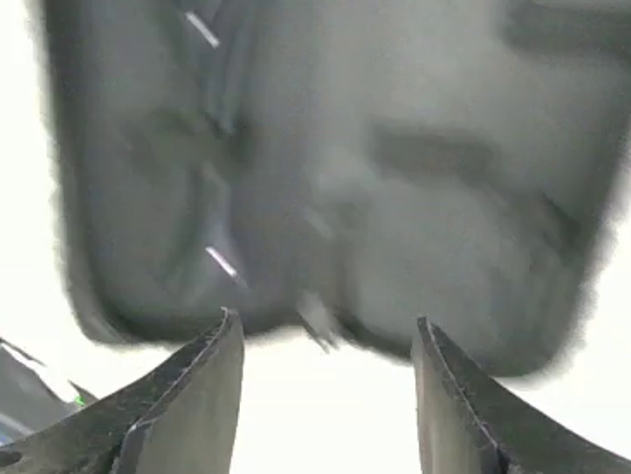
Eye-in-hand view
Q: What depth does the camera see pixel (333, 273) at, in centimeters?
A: 26.9 cm.
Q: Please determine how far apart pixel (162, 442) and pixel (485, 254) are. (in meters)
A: 0.181 m.
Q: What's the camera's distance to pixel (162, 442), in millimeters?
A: 90 mm.
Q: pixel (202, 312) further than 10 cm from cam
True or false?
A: True.
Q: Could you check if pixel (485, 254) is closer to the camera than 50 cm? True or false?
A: True.
